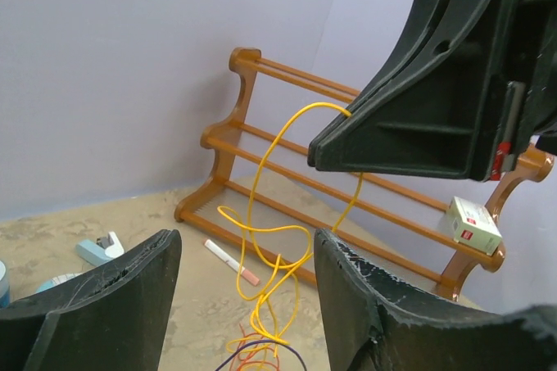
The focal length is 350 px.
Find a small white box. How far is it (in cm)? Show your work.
Position in the image: (467, 223)
Endpoints: (445, 213), (502, 236)
Span in pixels = √((502 − 445)² + (236 − 213)²) = 61 px
Real span ≈ 9.2 cm
Depth = focal length × real span / span in pixels = 350 × 9.2 / 61 = 52.8 cm
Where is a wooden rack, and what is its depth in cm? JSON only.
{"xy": [247, 64], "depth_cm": 57.4}
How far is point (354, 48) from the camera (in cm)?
80.8
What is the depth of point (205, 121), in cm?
71.2
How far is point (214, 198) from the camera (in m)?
0.726
